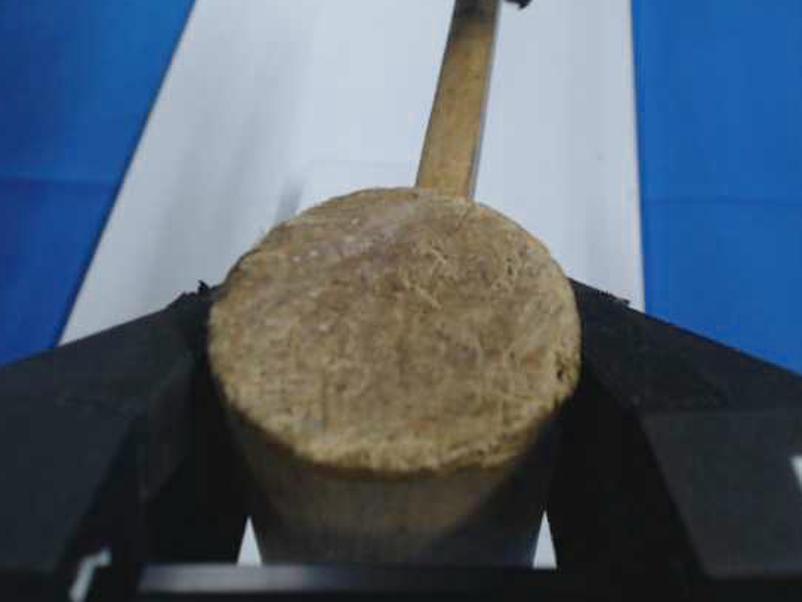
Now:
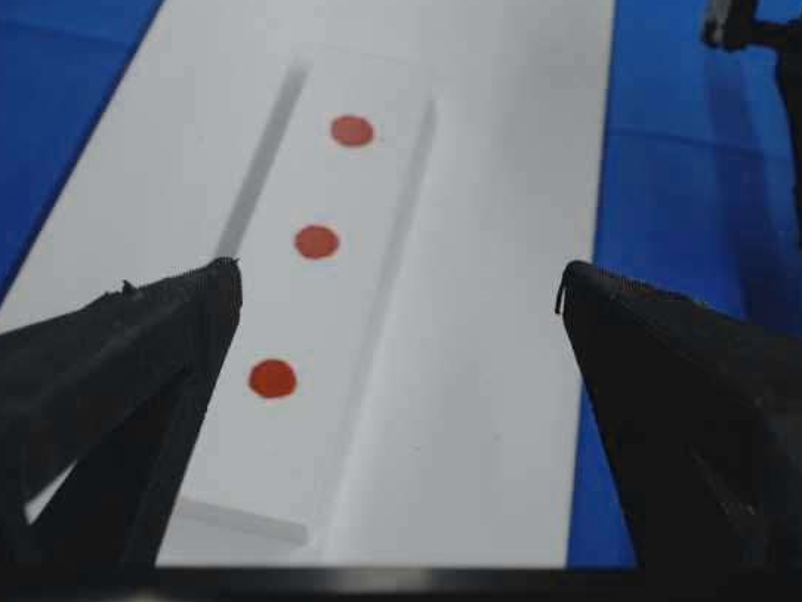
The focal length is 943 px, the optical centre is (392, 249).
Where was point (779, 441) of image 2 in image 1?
on the gripper
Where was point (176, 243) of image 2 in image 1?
hidden
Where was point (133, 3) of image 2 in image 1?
[111, 138]
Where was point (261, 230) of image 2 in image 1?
hidden
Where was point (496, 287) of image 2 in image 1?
hidden
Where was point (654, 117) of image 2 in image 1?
[690, 179]
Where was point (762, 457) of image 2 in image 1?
on the gripper
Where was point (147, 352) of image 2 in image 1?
on the gripper
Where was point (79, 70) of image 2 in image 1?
[59, 221]
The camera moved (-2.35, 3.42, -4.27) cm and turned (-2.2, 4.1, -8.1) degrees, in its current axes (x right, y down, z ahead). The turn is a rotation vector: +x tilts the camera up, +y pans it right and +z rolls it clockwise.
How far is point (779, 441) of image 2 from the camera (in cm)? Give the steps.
Same point in image 1: it moves with the camera, so can't triangulate
Depth by eye ≈ 8.9 cm
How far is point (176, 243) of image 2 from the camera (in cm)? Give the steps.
Same point in image 1: hidden, so can't triangulate
Depth by eye ≈ 38.6 cm
